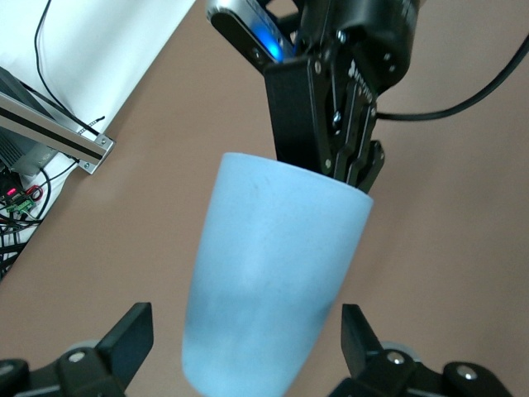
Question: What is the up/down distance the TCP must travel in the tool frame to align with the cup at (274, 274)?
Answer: up: 3 centimetres

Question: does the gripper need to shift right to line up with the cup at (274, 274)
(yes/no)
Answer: yes

